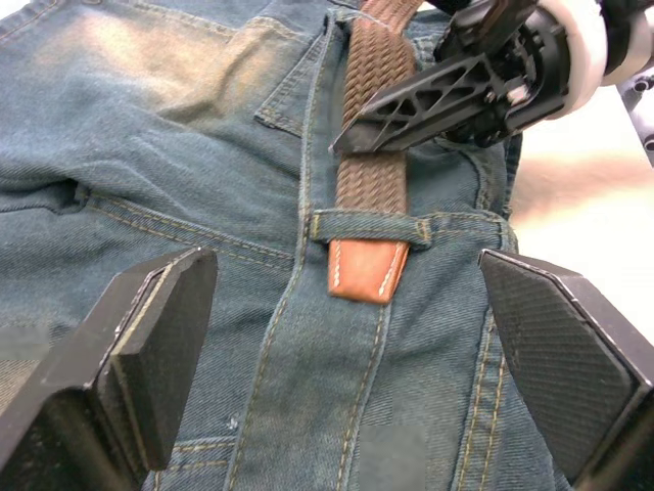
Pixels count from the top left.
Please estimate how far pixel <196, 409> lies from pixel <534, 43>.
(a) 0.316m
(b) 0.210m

b

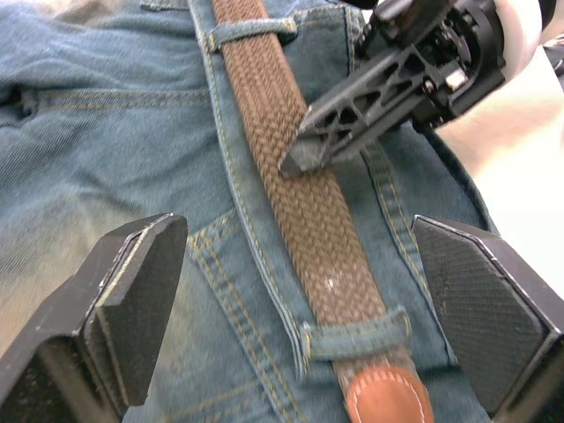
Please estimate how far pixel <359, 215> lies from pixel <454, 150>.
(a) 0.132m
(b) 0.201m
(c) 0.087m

c

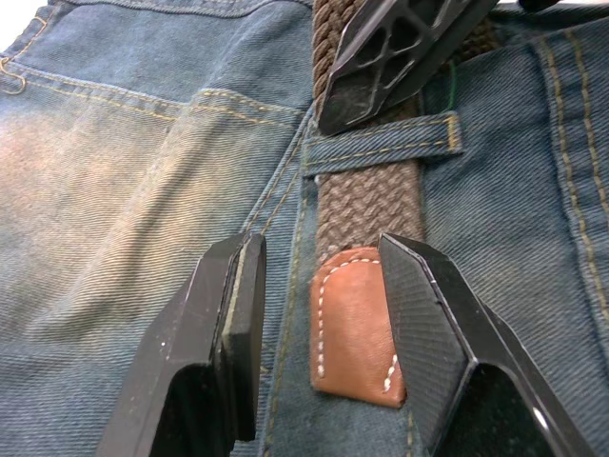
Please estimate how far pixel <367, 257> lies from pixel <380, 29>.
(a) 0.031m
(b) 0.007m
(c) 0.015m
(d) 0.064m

d

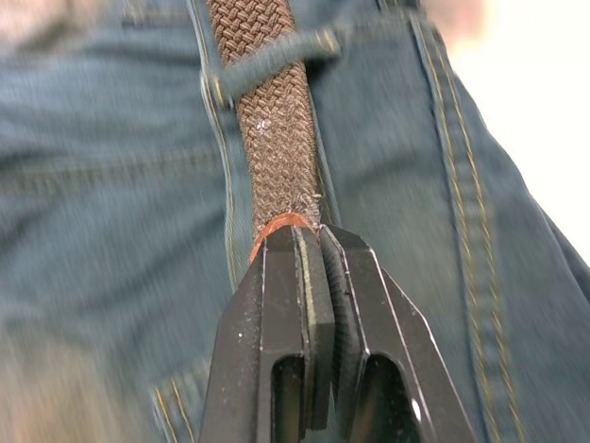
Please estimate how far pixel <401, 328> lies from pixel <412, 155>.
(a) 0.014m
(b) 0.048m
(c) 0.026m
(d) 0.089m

d

